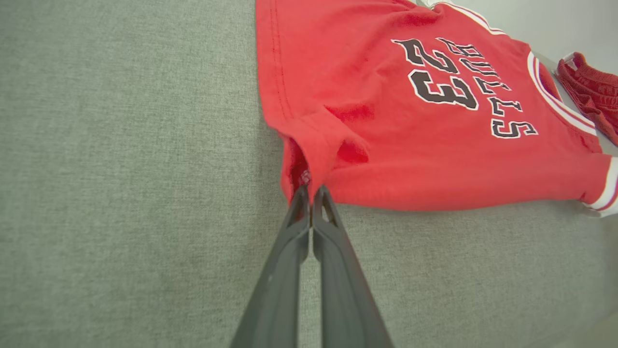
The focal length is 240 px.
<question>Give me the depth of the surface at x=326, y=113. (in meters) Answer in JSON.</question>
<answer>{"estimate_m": 0.145}</answer>
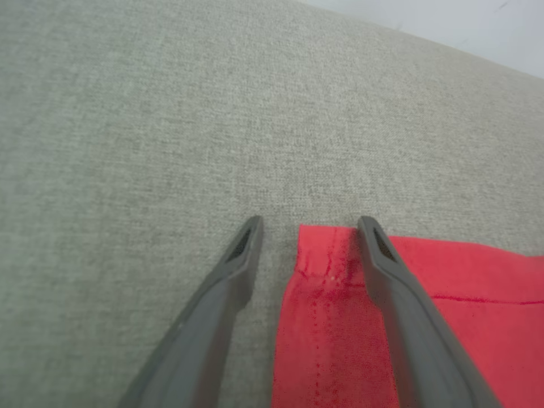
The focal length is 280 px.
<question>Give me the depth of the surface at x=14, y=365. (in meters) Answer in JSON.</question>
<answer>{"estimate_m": 0.070}</answer>
